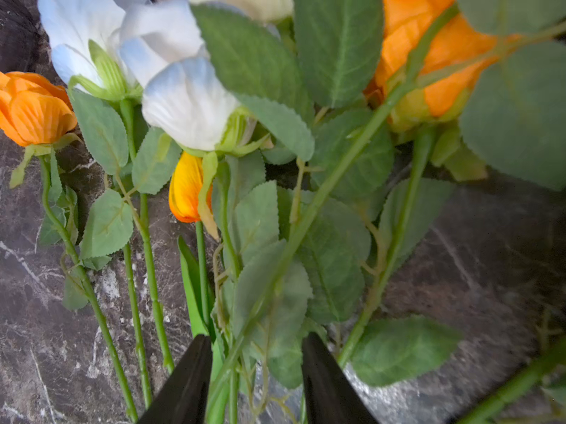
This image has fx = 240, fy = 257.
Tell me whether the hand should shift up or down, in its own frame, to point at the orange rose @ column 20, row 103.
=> Up.
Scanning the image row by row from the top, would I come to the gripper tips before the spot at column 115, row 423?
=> Yes.
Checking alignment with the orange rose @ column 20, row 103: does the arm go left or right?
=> Left.
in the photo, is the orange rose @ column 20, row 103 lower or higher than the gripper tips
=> Higher.
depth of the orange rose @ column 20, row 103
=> 19.9 centimeters.
